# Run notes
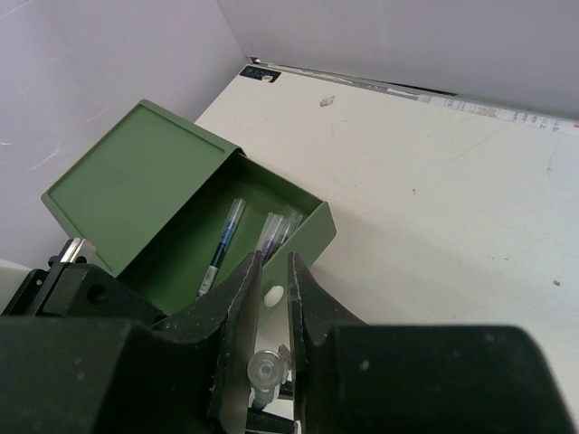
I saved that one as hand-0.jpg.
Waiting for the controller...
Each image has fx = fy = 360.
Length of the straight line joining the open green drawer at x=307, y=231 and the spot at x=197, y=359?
254 mm
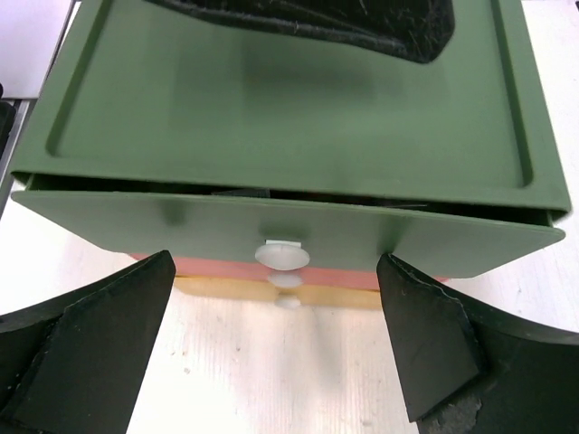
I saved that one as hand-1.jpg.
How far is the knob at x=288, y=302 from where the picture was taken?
306 mm
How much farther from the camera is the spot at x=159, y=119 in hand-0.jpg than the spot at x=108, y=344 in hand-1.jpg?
315 mm
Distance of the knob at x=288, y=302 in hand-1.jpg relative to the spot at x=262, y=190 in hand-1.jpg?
206 mm
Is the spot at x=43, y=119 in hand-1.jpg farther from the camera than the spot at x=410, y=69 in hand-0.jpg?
no
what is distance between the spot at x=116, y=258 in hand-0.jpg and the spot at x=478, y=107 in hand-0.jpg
544 mm
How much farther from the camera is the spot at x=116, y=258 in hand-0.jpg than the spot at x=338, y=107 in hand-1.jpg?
205 mm
